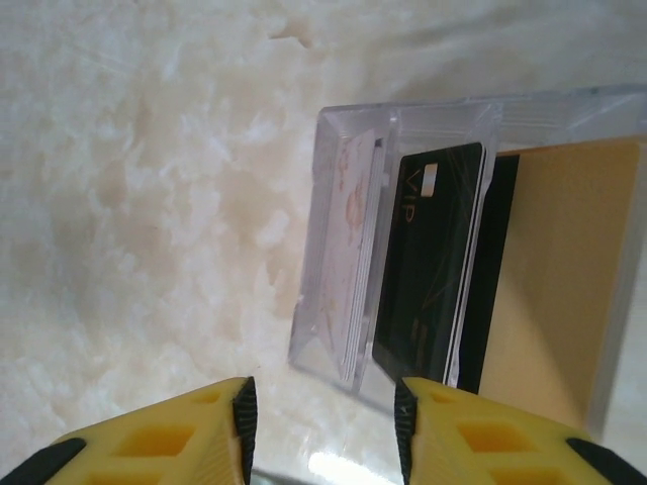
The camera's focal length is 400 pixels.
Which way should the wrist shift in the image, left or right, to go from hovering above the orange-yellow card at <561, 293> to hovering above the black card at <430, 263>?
left
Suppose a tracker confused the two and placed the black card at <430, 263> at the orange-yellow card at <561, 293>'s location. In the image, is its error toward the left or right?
right
